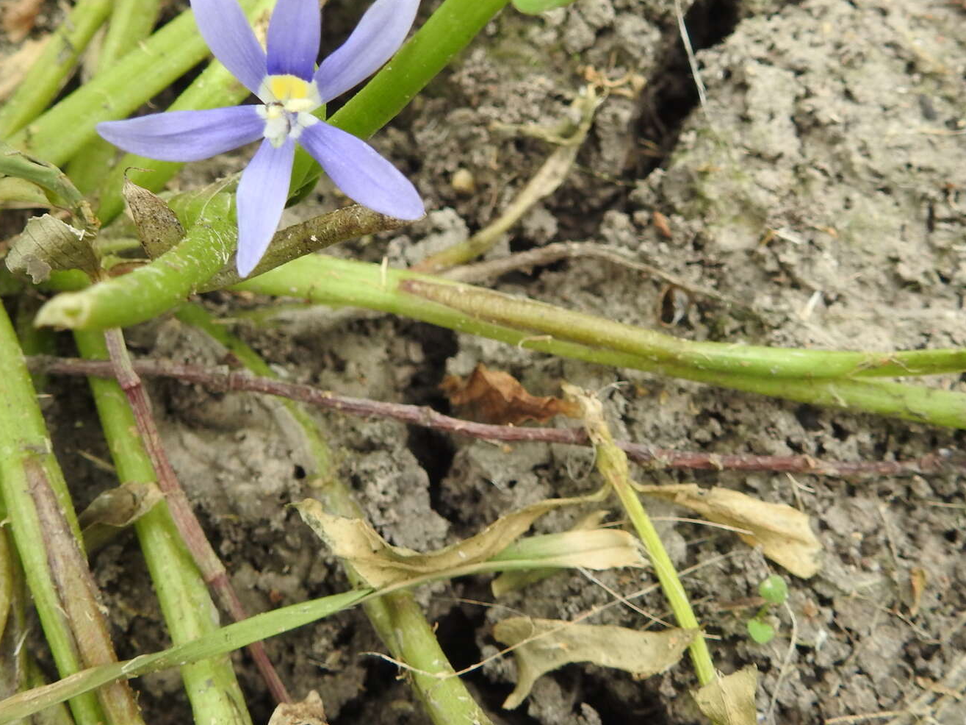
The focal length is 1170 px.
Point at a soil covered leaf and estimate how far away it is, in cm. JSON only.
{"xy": [585, 648], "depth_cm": 12.9}
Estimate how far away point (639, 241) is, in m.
0.151
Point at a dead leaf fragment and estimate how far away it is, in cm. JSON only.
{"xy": [452, 555], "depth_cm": 12.6}
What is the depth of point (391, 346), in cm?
15.1
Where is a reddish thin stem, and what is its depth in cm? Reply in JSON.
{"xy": [416, 412], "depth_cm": 13.6}
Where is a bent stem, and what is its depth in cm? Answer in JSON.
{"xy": [183, 504], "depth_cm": 13.0}
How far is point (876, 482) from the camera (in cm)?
13.7
